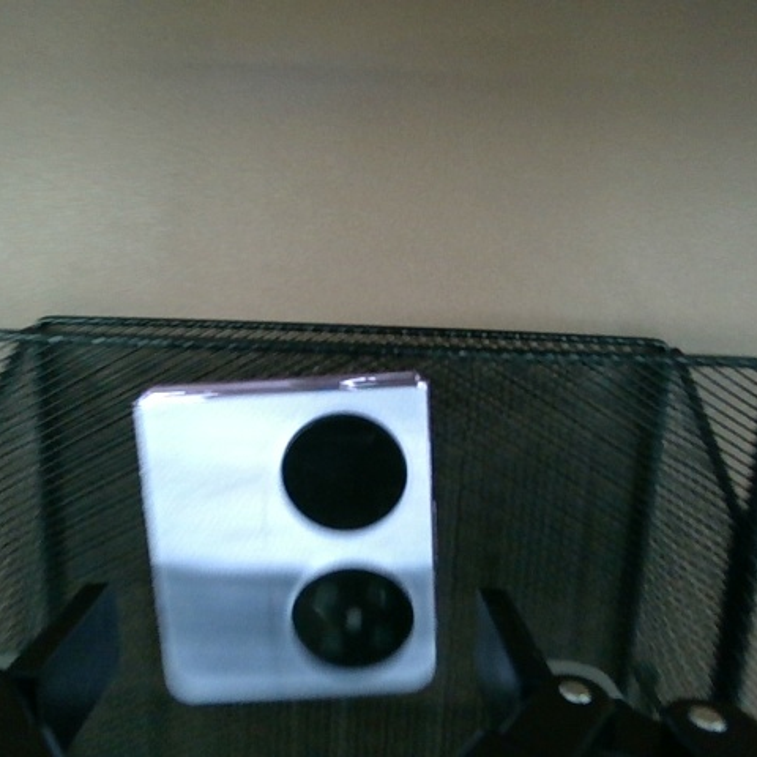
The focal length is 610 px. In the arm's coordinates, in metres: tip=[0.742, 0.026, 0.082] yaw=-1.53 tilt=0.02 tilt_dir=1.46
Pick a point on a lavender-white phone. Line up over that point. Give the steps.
Lavender-white phone: at (287, 536)
Where the gripper would land: (301, 603)
Gap right in the picture ≈ -0.003 m
Gap up in the picture ≈ 0.021 m
Picture right, in the arm's axes = (cos(yaw), sin(yaw)) = (cos(-1.53), sin(-1.53)) = (0.041, -0.999)
Picture up, in the arm's axes = (-sin(yaw), cos(yaw)) = (0.999, 0.041)
Move = gap right × picture right + gap up × picture up = -0.003 × (0.041, -0.999) + 0.021 × (0.999, 0.041) = (0.021, 0.004) m
Target = tip + move = (0.742, 0.026) + (0.021, 0.004) = (0.763, 0.030) m
Length of the move = √(0.021² + 0.004²) = 0.021 m
Already lined up (within 0.02 m)? 0.021 ≥ 0.02, so no
